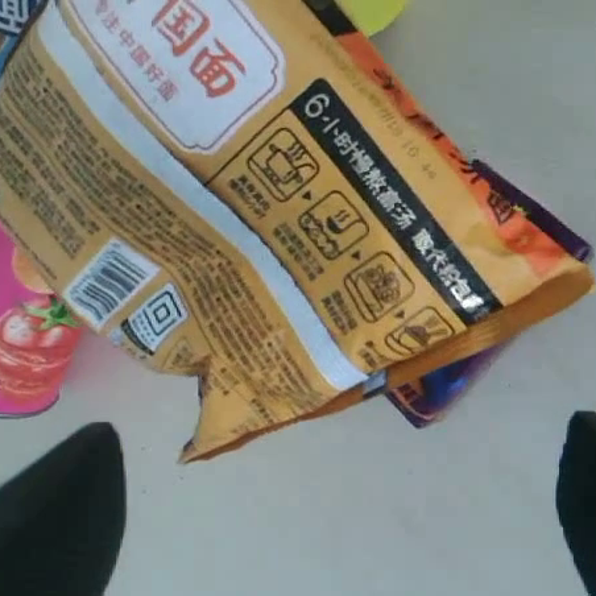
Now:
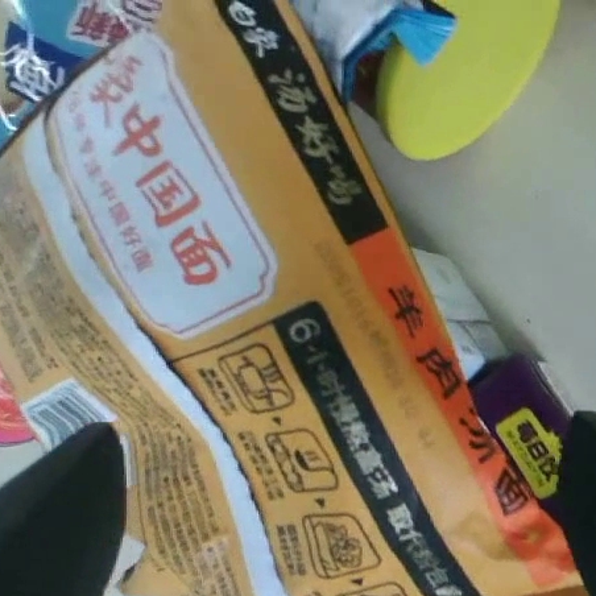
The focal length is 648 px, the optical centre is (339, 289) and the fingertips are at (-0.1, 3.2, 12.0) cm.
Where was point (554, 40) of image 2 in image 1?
out of view
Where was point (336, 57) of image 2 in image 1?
out of view
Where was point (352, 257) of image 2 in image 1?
[340, 45]
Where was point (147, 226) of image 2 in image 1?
[166, 58]
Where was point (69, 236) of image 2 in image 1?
[97, 91]
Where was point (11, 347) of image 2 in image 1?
[48, 233]
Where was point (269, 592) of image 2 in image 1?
[329, 361]
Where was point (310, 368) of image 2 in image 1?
[327, 135]
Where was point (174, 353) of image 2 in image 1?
[206, 173]
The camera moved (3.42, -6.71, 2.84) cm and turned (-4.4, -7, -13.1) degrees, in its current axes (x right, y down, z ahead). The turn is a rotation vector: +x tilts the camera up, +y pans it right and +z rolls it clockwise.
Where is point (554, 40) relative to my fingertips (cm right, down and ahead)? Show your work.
Same point in image 1: out of view, so can't triangulate
Estimated depth: about 22.5 cm
Right of the camera = (x - centre x) * depth / focal length = (554 - 339) * 22.5 / 648 = 7.5 cm
Down from the camera = (y - centre y) * depth / focal length = (40 - 289) * 22.5 / 648 = -8.6 cm
Offset = (right, down, depth) - fingertips = (7.5, -8.6, 22.5) - (-0.1, 3.2, 12.0) = (7.6, -11.8, 10.5) cm
Would the fingertips close on that exact spot? no
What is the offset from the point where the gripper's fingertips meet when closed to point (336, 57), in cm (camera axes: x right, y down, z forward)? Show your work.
Same point in image 1: out of view, so can't triangulate
Estimated depth: about 14.7 cm
Right of the camera = (x - centre x) * depth / focal length = (336 - 339) * 14.7 / 648 = -0.1 cm
Down from the camera = (y - centre y) * depth / focal length = (57 - 289) * 14.7 / 648 = -5.3 cm
Offset = (right, down, depth) - fingertips = (-0.1, -5.3, 14.7) - (-0.1, 3.2, 12.0) = (0.0, -8.5, 2.7) cm
Would the fingertips close on that exact spot? no
